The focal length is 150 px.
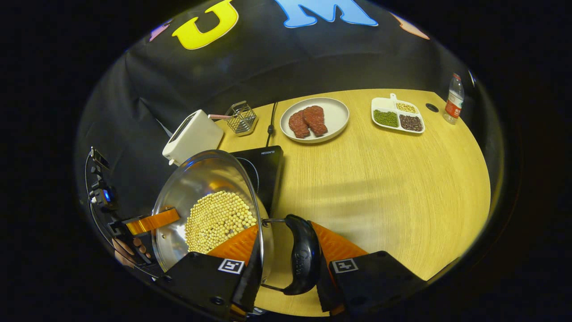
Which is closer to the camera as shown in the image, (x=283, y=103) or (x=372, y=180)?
(x=372, y=180)

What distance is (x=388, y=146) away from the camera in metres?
0.279

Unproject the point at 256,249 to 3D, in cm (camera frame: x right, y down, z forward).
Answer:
(-2.2, 7.0, 8.5)

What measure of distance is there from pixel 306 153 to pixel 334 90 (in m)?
0.359

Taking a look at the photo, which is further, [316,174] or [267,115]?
[267,115]

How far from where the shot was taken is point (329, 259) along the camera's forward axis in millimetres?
71

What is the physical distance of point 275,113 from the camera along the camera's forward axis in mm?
517

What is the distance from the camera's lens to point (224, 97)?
560mm

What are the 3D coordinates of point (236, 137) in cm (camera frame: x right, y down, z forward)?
(-19.0, -11.4, 51.2)

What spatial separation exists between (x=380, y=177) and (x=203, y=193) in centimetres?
35.0

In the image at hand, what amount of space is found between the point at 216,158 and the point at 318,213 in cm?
21.4

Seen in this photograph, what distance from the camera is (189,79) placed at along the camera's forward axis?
436 mm

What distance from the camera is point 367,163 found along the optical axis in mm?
280

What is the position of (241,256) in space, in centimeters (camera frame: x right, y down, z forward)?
(-3.1, 7.0, 7.5)

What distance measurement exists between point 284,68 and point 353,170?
1.571 feet

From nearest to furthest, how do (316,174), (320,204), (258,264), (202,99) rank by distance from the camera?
1. (258,264)
2. (320,204)
3. (316,174)
4. (202,99)

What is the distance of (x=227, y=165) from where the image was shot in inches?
7.15

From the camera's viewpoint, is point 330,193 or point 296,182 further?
point 296,182

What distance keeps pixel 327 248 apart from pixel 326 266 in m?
0.023

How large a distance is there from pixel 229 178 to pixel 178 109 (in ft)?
2.198

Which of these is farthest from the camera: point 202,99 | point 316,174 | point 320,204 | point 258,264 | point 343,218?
point 202,99

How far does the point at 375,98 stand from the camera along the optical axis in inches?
14.22

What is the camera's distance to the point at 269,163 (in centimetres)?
30.9
